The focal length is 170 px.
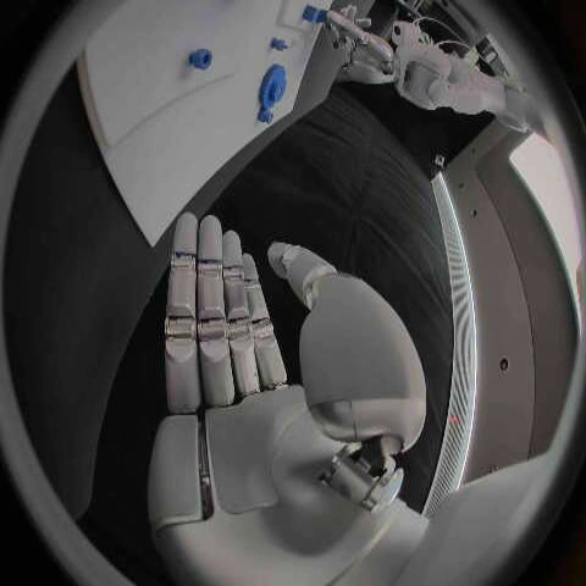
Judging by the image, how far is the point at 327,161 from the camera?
986mm

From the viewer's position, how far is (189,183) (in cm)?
16.7

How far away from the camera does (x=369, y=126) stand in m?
1.445

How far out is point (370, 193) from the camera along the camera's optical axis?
3.631 feet

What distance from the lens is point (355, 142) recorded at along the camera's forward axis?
3.969 ft

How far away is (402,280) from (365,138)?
4.012 ft

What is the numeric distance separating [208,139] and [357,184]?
46.89 inches

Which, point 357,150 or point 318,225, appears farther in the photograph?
point 357,150

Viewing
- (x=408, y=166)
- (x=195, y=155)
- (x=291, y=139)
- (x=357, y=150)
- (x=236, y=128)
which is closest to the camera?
(x=195, y=155)

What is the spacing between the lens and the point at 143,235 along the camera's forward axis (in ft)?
0.449

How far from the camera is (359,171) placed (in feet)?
3.651

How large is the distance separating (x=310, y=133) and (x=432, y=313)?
5.359ft

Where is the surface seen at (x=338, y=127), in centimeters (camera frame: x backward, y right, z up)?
(-116.2, 44.8, 118.4)

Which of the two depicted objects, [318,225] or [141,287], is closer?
[141,287]

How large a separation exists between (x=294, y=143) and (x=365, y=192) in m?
0.592

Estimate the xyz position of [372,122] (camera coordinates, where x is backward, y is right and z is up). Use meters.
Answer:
(-1.534, 1.085, 1.753)

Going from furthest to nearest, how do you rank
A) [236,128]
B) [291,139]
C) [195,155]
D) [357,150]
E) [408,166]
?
1. [408,166]
2. [357,150]
3. [291,139]
4. [236,128]
5. [195,155]

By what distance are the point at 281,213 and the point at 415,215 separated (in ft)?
5.154

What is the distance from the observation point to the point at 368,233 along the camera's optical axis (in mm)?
998

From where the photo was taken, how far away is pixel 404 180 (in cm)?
147.7

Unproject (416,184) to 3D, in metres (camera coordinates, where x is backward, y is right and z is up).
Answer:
(-1.636, 1.714, 1.152)

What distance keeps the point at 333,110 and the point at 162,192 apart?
1.834 metres

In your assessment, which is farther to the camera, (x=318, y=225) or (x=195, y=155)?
(x=318, y=225)
